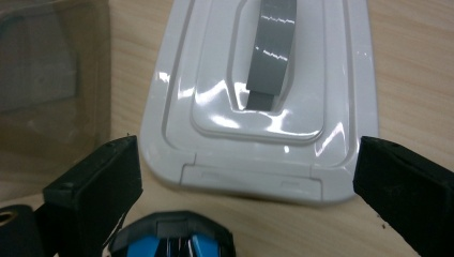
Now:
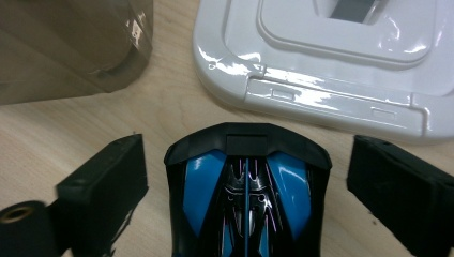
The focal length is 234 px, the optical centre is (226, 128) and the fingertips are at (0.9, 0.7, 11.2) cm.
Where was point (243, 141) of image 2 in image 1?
[170, 226]
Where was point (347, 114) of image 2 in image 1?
[263, 187]
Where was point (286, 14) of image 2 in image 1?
[212, 110]
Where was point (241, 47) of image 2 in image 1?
[179, 138]
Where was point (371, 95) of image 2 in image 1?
[280, 171]
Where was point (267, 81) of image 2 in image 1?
[198, 167]
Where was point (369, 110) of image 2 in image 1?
[280, 183]
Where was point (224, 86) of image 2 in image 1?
[164, 174]
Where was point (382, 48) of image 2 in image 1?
[287, 130]
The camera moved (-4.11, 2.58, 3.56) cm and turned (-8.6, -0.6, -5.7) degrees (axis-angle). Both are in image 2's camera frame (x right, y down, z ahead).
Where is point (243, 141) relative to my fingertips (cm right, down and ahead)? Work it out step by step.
In image 1: (170, 226)
Lens distortion: small
Corrected for the turn = (170, 226) rotated by (8.6, 0.6, 5.7) degrees = (168, 181)
Shift in x = 168 - 243 = -75 px
Pixels from centre = 168 - 226 = -58 px
Depth = (focal length * move right - pixels from centre * move ahead) / shift = (234 * (-4.11) - (-58) * 3.56) / (-75) = (-961.74 - (-206.48)) / (-75) = -755.26 / (-75) = 10.1 cm
Right of the camera = (x - centre x) * depth / focal length = (243 - 226) * 10.1 / 234 = 0.7 cm
Down from the camera = (y - centre y) * depth / focal length = (141 - 128) * 10.1 / 234 = 0.6 cm
From the fingertips = (right, down, depth) - fingertips = (0.7, 0.6, 10.1) - (0.9, 0.7, 11.2) = (-0.2, -0.1, -1.1) cm
Between the fingers? yes
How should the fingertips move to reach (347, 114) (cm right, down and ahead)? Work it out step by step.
In image 1: (263, 187)
Lens distortion: small
Corrected for the turn = (263, 187) rotated by (8.6, 0.6, 5.7) degrees = (260, 154)
Shift in x = 260 - 347 = -87 px
Pixels from centre = 260 - 226 = 34 px
Depth = (focal length * move right - pixels from centre * move ahead) / shift = (234 * (-4.11) - 34 * 3.56) / (-87) = (-961.74 - 121.04) / (-87) = -1082.78 / (-87) = 12.4 cm
Right of the camera = (x - centre x) * depth / focal length = (347 - 226) * 12.4 / 234 = 6.4 cm
Down from the camera = (y - centre y) * depth / focal length = (114 - 128) * 12.4 / 234 = -0.7 cm
From the fingertips = (right, down, depth) - fingertips = (6.4, -0.7, 12.4) - (0.9, 0.7, 11.2) = (5.5, -1.4, 1.2) cm
Between the fingers? no
